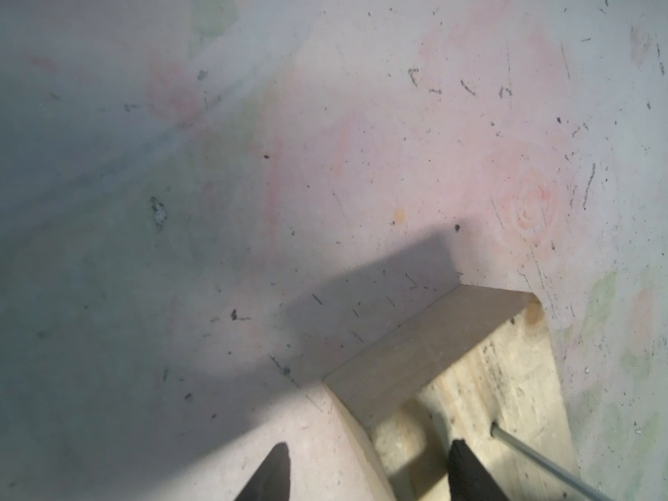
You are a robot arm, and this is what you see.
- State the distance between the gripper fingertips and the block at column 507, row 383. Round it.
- 0.05 metres
